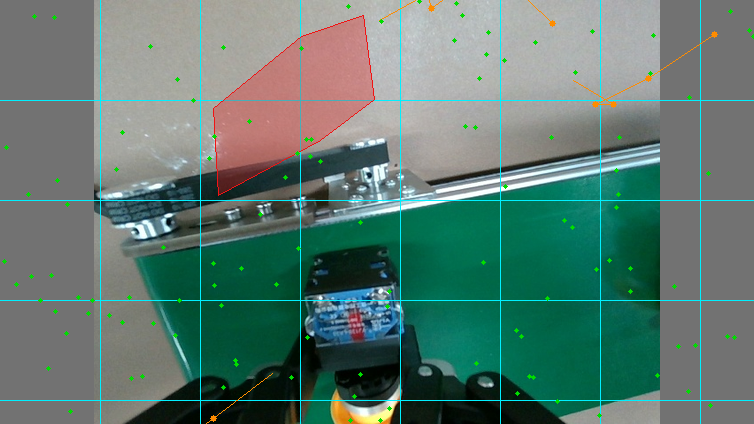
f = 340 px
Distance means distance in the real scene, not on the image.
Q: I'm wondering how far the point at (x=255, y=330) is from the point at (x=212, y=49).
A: 0.148m
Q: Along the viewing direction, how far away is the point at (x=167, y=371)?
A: 0.234m
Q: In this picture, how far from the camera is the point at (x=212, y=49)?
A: 0.180m
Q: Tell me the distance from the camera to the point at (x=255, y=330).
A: 0.162m
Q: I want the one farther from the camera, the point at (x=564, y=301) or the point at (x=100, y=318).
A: The point at (x=100, y=318)
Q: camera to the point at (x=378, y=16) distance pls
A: 0.188m
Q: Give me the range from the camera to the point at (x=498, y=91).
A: 0.212m
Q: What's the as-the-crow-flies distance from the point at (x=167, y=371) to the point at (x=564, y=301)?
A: 0.258m
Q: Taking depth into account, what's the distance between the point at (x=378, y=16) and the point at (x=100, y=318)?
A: 0.250m
